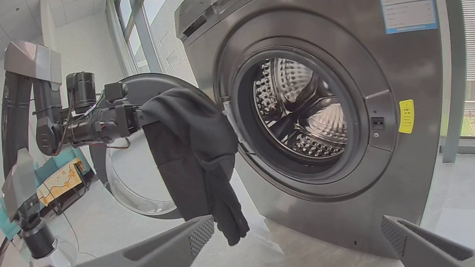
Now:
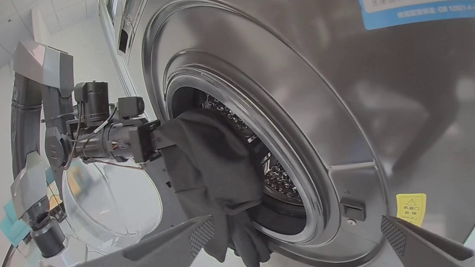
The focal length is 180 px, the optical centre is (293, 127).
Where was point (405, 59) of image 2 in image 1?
[397, 42]
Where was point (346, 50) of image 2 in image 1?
[377, 39]
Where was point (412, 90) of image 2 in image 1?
[400, 53]
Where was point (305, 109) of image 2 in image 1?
[356, 65]
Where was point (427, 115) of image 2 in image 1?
[406, 62]
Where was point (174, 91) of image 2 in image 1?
[253, 62]
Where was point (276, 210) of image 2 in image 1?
[307, 164]
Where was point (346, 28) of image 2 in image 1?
[378, 32]
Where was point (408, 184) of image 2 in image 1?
[403, 95]
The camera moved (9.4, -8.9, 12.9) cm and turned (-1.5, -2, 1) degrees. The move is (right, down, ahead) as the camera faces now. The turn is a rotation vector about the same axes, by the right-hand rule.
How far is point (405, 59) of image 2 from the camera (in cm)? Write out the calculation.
Same point in image 1: (397, 42)
Lens distortion: too large to triangulate
Depth ≈ 6.6 cm
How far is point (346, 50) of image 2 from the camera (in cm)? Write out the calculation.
Same point in image 1: (377, 39)
Lens distortion: too large to triangulate
Depth ≈ 7.8 cm
